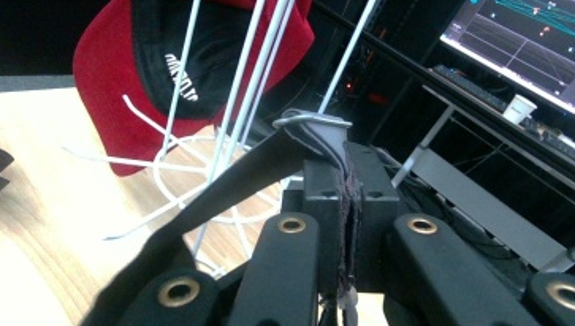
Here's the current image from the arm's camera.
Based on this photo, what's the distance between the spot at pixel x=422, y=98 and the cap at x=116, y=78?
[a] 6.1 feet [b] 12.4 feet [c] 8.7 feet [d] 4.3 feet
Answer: [a] 6.1 feet
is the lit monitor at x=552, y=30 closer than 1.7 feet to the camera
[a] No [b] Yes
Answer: [a] No
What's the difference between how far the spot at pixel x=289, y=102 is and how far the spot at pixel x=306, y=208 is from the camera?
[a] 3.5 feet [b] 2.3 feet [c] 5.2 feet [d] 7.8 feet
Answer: [c] 5.2 feet
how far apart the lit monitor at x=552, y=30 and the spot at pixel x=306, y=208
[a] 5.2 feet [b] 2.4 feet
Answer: [a] 5.2 feet
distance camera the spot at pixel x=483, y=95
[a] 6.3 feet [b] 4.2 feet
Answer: [b] 4.2 feet
